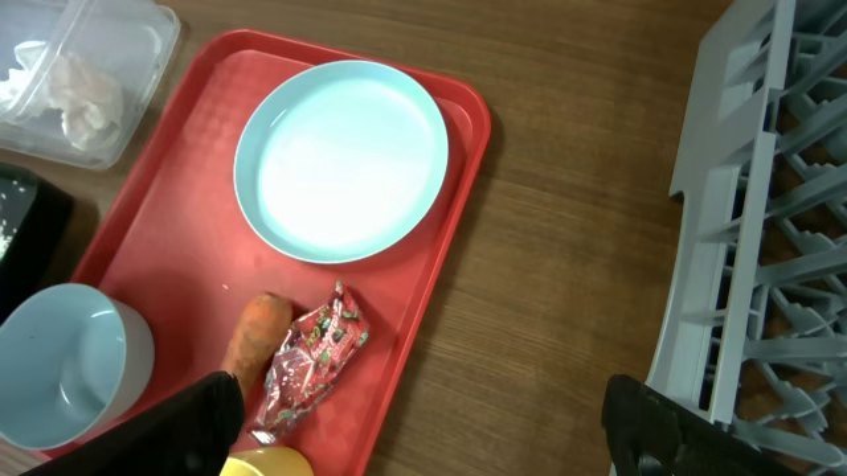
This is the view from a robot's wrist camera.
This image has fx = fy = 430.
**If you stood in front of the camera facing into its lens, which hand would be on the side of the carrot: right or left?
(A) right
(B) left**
A

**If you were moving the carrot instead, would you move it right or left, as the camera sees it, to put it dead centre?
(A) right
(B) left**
A

